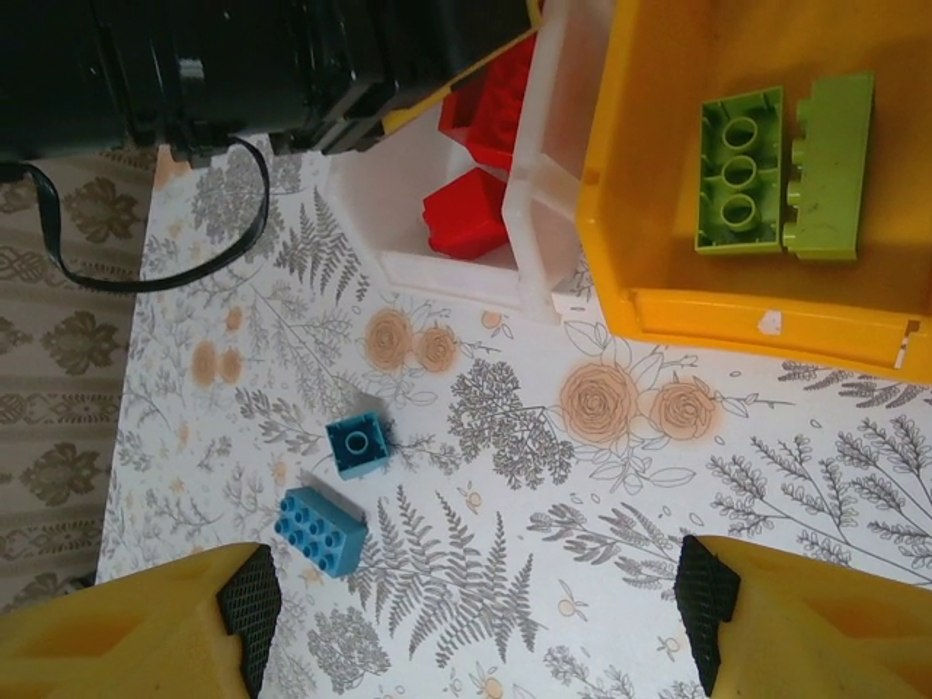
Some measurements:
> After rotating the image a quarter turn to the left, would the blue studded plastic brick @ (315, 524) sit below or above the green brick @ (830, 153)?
Below.
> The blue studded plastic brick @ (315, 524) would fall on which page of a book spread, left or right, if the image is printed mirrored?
Right.
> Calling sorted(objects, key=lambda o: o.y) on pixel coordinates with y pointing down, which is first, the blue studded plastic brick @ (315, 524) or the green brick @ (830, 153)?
The green brick.
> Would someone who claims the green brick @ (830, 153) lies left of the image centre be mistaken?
Yes.
